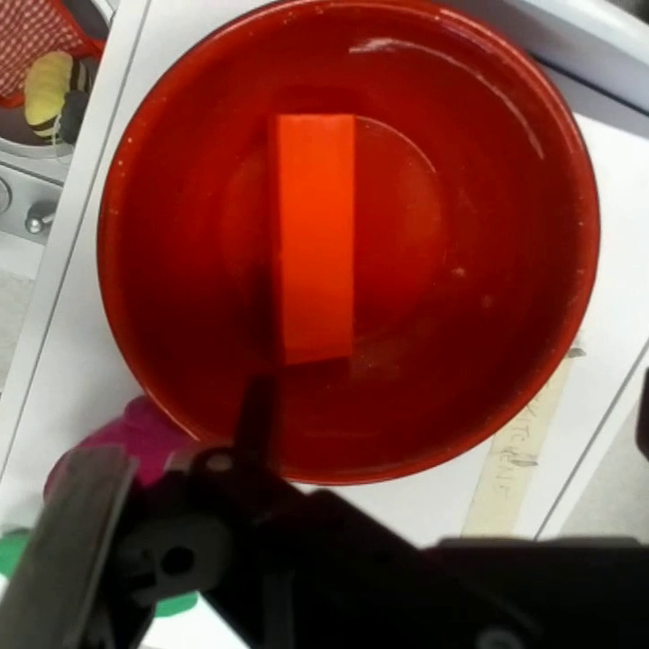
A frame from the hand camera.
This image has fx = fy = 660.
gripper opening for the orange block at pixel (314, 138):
2.9 centimetres
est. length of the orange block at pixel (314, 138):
9.0 centimetres
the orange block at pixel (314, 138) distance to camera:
22.8 centimetres
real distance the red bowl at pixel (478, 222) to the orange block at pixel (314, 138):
6.8 centimetres
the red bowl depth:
24.7 centimetres
